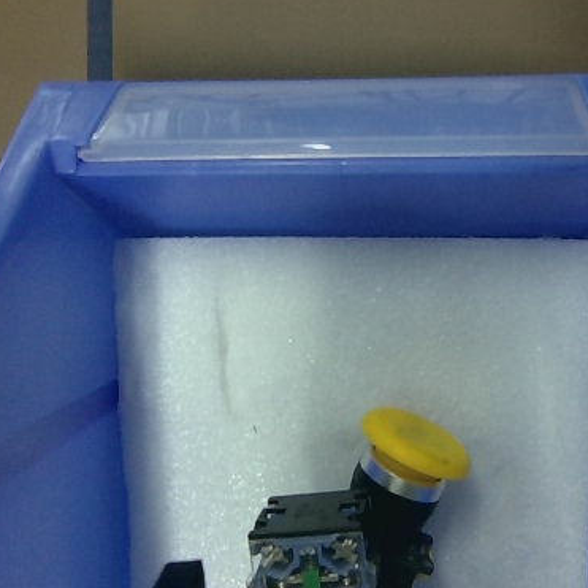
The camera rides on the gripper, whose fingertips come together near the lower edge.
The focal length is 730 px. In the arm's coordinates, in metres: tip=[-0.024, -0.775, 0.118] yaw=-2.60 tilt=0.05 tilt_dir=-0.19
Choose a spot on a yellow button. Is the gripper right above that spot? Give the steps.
Yellow button: pixel (411, 442)
Going straight down, the gripper lands at: (417, 478)
Error right in the image: about -0.001 m
Error up in the image: about 0.011 m
Image right, in the arm's axes = (cos(yaw), sin(yaw)) = (cos(-2.60), sin(-2.60)) = (-0.857, -0.516)
Image up, in the arm's axes = (-sin(yaw), cos(yaw)) = (0.516, -0.857)
Move = error right * image right + error up * image up = -0.001 * (-0.857, -0.516) + 0.011 * (0.516, -0.857) = (0.007, -0.009) m
New position = tip + move = (-0.024, -0.775) + (0.007, -0.009) = (-0.017, -0.784) m
Distance to move = sqrt(0.007^2 + (-0.009)^2) = 0.011 m
Lined up (within 0.02 m)? 0.011 < 0.02, so yes
